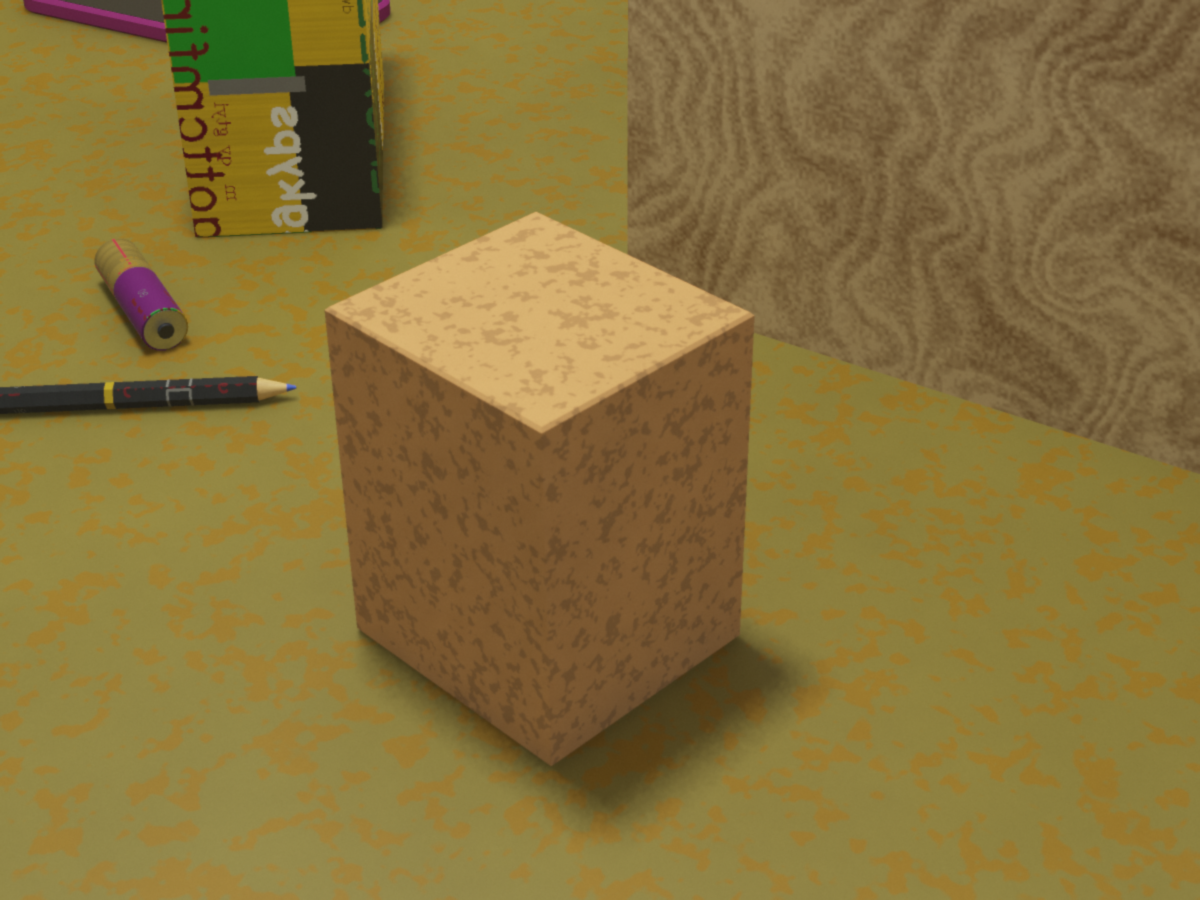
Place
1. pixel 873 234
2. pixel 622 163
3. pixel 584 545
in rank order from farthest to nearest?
pixel 622 163
pixel 873 234
pixel 584 545

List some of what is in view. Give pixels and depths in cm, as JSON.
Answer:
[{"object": "box", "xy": [544, 475], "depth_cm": 37.8}]

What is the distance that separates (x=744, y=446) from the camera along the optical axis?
426 mm

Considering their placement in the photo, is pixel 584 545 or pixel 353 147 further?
pixel 353 147

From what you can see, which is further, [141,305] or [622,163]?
[622,163]

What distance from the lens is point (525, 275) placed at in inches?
16.59

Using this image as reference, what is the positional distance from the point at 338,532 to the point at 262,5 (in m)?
0.18

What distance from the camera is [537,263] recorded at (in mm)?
426

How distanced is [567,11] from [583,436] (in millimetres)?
444

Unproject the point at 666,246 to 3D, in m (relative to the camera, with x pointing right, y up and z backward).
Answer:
(0.020, 0.062, -0.578)

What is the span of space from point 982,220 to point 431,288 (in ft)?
0.56

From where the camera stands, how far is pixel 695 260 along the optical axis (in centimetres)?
57.5

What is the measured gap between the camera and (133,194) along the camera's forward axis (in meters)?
0.65

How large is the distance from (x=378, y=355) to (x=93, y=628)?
11.6 centimetres

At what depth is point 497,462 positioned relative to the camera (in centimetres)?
38.7

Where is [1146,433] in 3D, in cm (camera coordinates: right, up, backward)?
(14.8, 0.4, -51.7)

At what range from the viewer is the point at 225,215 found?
62.3 cm

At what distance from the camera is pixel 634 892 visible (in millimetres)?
393
